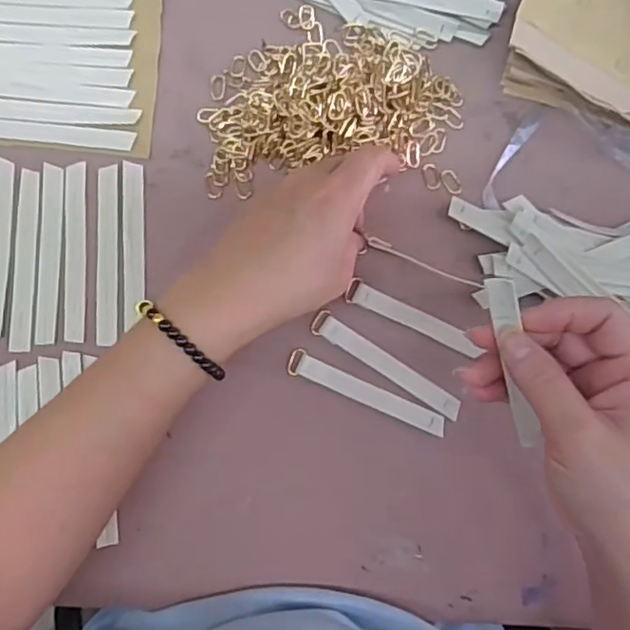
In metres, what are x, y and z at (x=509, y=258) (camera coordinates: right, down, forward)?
(0.118, -0.034, 0.374)

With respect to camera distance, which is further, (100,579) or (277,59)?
(277,59)

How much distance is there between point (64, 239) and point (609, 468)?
335 mm

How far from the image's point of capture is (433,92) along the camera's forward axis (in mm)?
409

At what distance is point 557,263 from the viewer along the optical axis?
364mm

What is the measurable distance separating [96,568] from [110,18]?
352mm

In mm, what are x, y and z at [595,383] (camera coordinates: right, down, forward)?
(131, 32, 288)

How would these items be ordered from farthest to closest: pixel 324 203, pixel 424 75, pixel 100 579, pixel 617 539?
pixel 424 75 → pixel 100 579 → pixel 324 203 → pixel 617 539

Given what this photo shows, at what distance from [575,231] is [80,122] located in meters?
0.32

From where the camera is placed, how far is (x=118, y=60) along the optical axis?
1.336ft

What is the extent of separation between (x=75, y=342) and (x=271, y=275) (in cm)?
15.9

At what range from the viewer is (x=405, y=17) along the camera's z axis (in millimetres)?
412

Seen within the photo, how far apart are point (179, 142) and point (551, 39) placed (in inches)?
9.82

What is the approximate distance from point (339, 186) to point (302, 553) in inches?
8.86

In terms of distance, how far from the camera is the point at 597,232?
0.37 meters

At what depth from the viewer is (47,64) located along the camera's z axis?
405 millimetres

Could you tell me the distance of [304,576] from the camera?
0.38m

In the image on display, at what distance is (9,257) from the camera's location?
0.39 metres

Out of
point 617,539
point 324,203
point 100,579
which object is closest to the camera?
point 617,539

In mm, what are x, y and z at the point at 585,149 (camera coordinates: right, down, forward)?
(178, -109, 406)

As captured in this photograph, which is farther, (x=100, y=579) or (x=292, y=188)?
(x=100, y=579)

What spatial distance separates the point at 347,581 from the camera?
377mm
